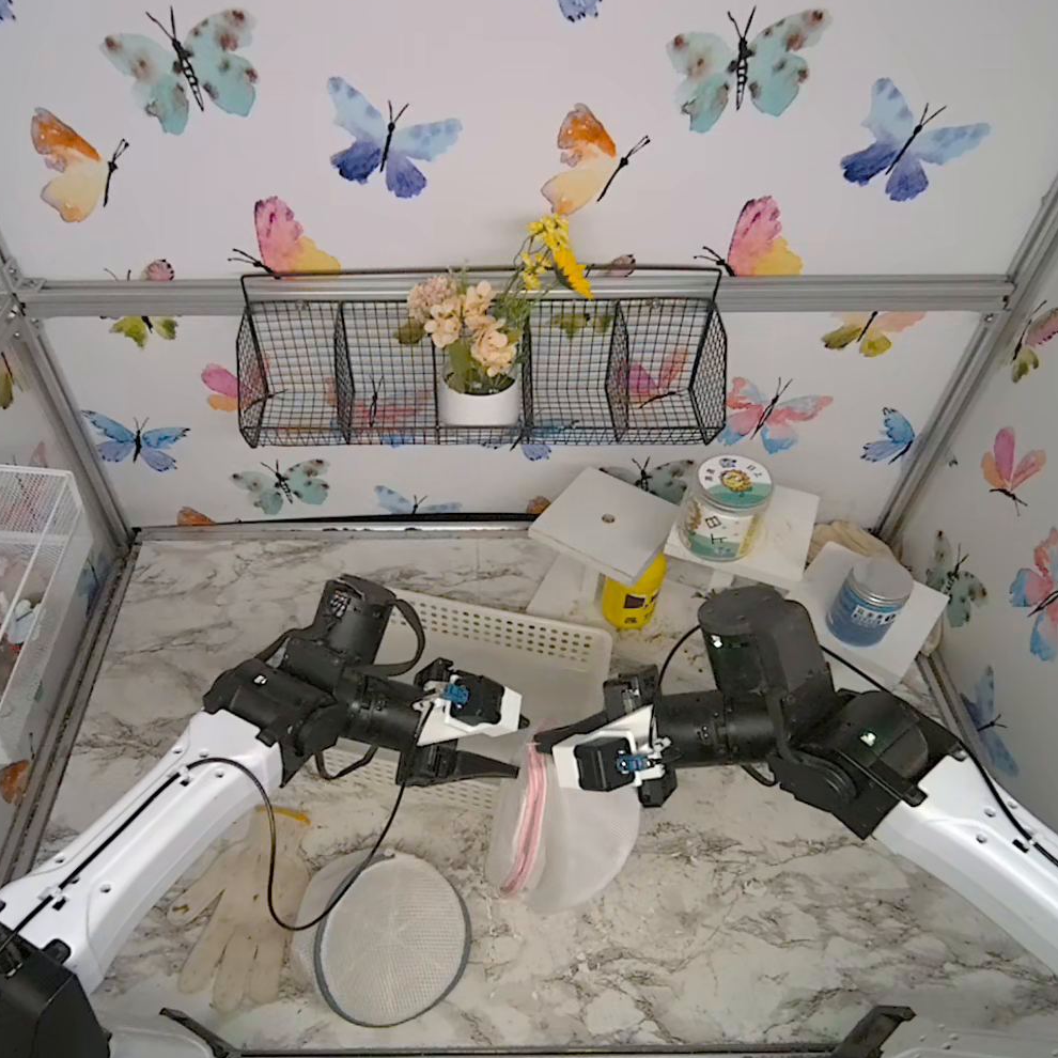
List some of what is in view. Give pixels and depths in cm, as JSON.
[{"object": "white mesh laundry bag", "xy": [393, 938], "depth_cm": 80.8}, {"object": "green lidded glass jar", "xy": [721, 520], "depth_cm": 84.5}, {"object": "white pot with flowers", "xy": [470, 328], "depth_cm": 82.5}, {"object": "blue granule jar", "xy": [867, 602], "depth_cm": 85.3}]
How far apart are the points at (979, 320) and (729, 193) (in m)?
0.364
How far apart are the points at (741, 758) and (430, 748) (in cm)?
23.4
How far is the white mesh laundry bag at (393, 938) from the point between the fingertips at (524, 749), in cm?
26.3
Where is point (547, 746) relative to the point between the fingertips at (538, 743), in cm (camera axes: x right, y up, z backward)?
0.6, 0.0, 1.6
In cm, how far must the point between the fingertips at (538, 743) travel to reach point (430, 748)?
9.1
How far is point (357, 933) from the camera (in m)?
0.788
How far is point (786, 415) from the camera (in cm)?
112.8
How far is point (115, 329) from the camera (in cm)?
101.1
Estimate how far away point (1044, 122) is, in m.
0.836
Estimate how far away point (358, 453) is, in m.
1.222
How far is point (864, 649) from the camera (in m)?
0.904
